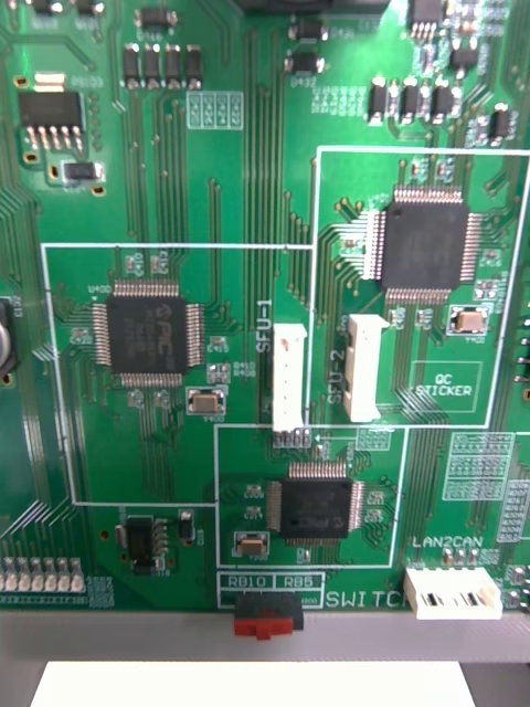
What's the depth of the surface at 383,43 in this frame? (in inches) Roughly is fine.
2 in
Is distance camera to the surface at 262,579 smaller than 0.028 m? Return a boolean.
false
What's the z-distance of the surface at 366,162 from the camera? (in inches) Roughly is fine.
2 in
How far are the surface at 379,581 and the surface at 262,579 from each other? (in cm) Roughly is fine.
2 cm
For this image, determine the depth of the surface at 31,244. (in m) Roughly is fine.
0.05 m
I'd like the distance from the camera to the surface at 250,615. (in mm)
62 mm
